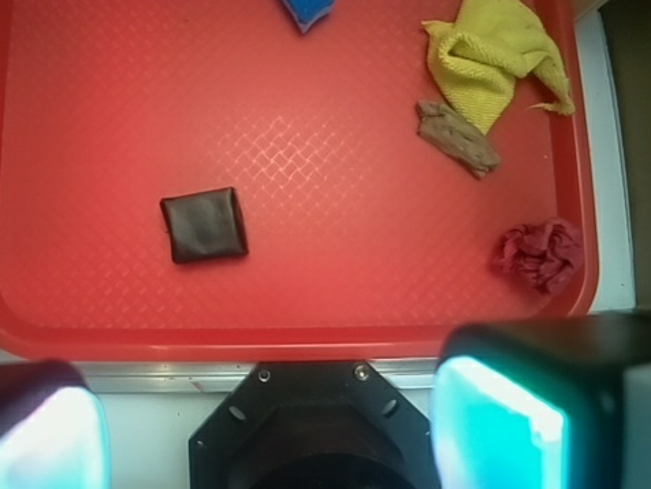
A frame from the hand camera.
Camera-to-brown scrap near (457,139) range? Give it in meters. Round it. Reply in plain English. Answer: Close to 0.30 meters.
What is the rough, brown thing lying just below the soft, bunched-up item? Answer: It looks like a piece of wood
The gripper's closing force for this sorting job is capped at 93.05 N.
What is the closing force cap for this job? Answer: 93.05 N
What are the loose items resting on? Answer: A red textured tray
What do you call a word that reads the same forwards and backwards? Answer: A palindrome
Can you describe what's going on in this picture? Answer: A camera looks down past dark gripper parts at a tray with a few scattered items. There is a dark, square, leathery-looking object, a yellow cloth, a brown woody piece, a crumpled reddish wad and a bit of something blue at the top edge. Two bright bluish-white glowing areas show near the bottom corners.
